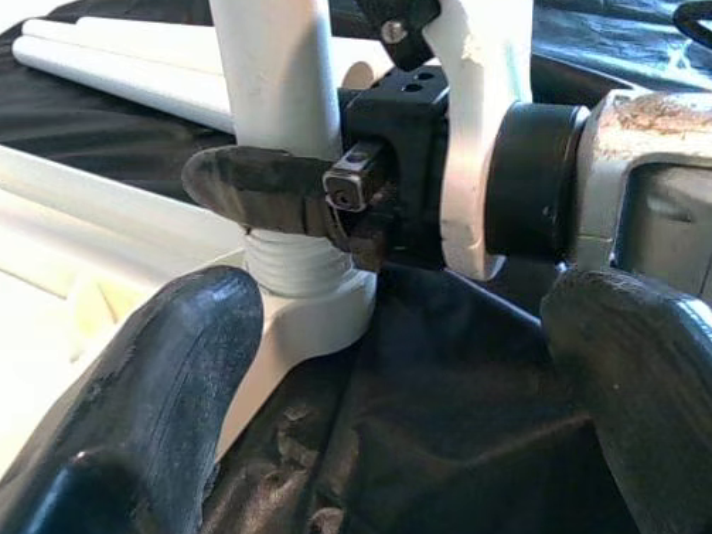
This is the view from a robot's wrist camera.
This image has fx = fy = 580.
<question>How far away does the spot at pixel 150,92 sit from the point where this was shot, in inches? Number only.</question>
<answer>14.7</answer>
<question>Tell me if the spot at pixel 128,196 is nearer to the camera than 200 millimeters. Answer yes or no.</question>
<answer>No.</answer>
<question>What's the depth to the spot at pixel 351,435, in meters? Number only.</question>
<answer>0.182</answer>
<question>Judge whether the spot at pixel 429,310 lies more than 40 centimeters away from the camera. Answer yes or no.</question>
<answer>No.</answer>
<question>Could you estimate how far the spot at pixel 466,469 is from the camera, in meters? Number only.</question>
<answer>0.168</answer>
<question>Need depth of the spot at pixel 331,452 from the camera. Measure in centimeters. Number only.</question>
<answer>17.8</answer>
